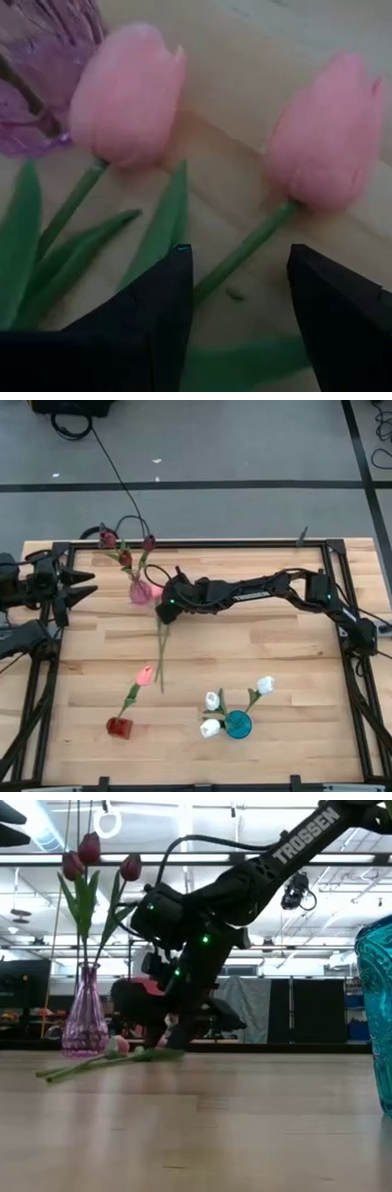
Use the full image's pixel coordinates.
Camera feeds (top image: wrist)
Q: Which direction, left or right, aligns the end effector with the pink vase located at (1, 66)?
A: Left
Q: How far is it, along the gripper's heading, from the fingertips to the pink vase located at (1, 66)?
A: About 0.013 m
